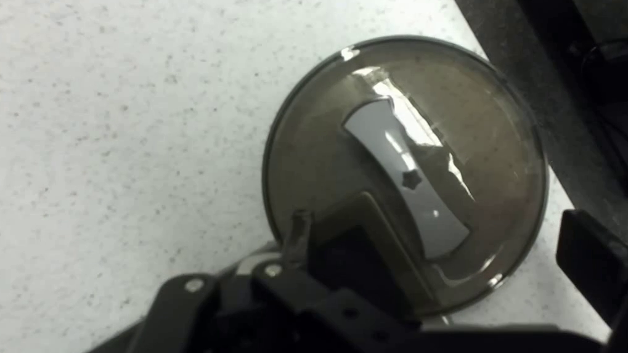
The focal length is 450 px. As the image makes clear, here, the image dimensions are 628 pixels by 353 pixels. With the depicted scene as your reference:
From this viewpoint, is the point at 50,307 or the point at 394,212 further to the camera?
the point at 50,307

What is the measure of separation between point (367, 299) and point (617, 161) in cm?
101.2

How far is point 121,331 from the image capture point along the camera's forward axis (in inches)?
7.99

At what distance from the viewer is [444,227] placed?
0.166 meters

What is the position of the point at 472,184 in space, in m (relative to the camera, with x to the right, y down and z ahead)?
(0.061, 0.003, 0.170)

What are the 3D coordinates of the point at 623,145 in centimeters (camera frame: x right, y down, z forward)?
(65.9, -6.5, 91.6)

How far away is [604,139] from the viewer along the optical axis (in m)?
0.956

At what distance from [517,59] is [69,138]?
38.22 inches

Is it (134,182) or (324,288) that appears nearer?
(324,288)

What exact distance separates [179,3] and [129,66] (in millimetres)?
33

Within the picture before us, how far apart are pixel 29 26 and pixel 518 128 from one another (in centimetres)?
20.3

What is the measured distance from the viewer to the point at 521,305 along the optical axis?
0.605 ft

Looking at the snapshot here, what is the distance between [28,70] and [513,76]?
0.966 m

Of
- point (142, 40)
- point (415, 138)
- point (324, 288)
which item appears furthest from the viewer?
point (142, 40)

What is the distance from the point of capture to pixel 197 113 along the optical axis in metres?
0.191

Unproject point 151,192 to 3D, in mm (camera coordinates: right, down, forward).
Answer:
(-68, 7, 196)

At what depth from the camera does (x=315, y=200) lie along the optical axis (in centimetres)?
18.1

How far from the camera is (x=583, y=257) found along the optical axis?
13.6 cm

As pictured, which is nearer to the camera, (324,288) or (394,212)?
(324,288)

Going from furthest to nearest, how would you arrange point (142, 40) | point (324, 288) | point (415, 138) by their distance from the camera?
point (142, 40) → point (415, 138) → point (324, 288)

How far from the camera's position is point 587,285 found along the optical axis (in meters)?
0.135

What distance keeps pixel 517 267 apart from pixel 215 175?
0.128m

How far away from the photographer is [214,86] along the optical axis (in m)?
0.189
